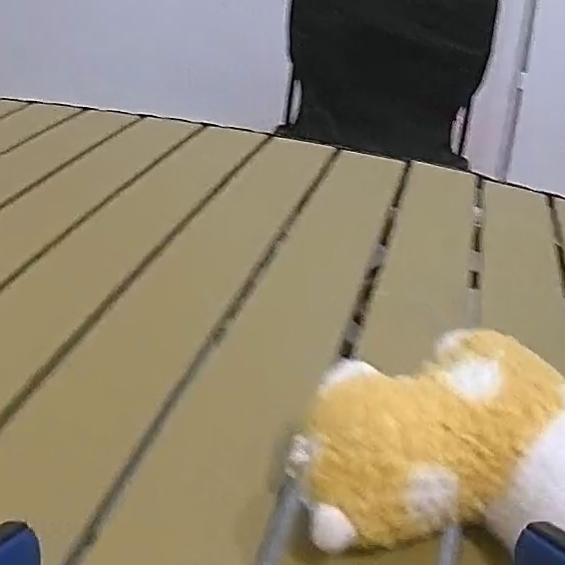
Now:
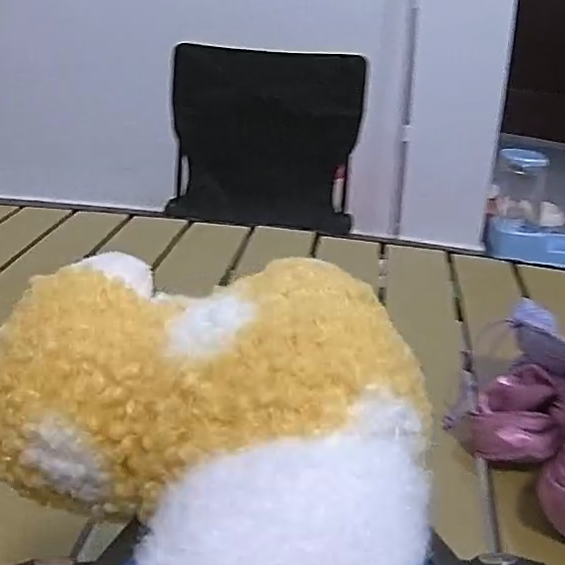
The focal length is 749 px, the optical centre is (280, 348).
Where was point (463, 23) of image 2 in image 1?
out of view
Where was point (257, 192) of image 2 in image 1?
[372, 125]
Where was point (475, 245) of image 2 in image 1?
out of view
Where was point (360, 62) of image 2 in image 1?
[492, 1]
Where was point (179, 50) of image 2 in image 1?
out of view
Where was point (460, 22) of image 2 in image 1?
out of view
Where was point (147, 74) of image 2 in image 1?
out of view
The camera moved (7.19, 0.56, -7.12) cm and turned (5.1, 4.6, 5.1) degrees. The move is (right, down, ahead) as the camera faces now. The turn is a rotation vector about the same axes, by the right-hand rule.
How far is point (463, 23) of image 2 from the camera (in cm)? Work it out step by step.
Same point in image 1: out of view, so can't triangulate
Depth ~ 163.9 cm
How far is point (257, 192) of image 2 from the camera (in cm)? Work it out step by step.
Same point in image 1: (372, 125)
Lens distortion: too large to triangulate
Depth ~ 139.9 cm
